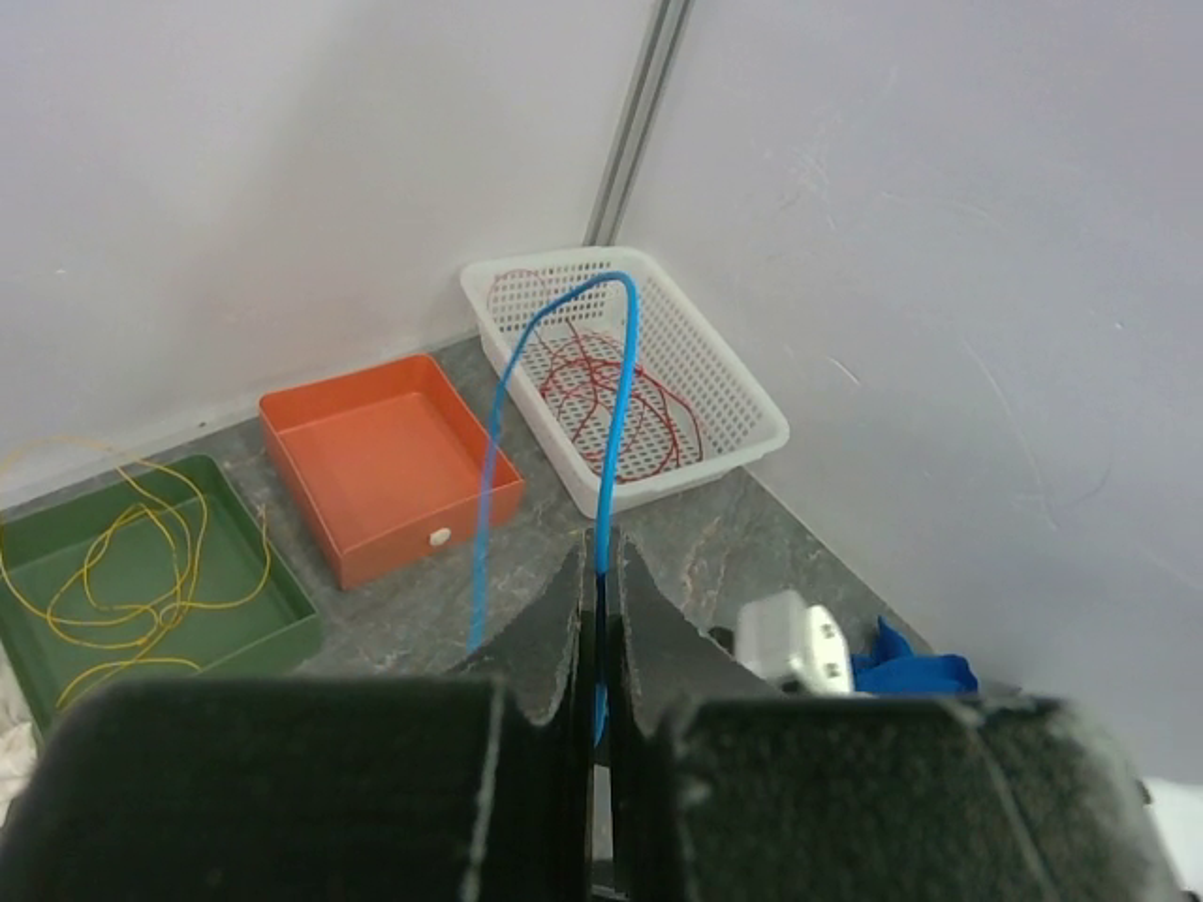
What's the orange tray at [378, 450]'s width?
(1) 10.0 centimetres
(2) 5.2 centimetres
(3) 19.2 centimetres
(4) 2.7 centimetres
3
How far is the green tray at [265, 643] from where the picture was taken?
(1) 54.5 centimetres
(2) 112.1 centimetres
1
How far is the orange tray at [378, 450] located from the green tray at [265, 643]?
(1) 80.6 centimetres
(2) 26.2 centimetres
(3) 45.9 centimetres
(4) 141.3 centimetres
2
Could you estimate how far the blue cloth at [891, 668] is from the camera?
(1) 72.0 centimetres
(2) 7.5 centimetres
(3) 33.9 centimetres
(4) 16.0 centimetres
1
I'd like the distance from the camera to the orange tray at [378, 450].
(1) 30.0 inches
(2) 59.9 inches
1
